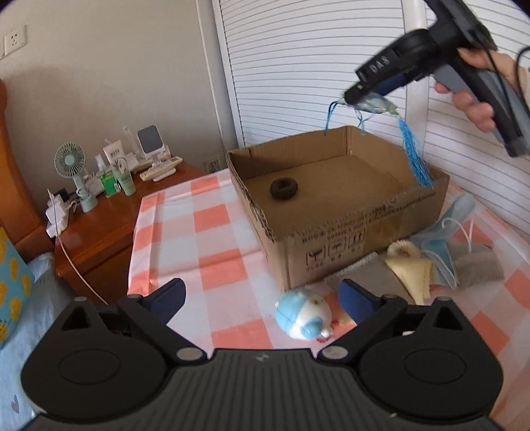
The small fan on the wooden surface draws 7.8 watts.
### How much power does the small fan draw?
7.8 watts

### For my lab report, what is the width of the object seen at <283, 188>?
Approximately 0.044 meters

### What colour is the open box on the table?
The open box is brown.

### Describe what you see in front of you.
A gripper holds something light with blue strings over an open box on a checked table, with a patterned ball and cloth-like items nearby and a small fan on a wooden surface behind.

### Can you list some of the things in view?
Cardboard box, patterned ball, small fan, cloth items, table

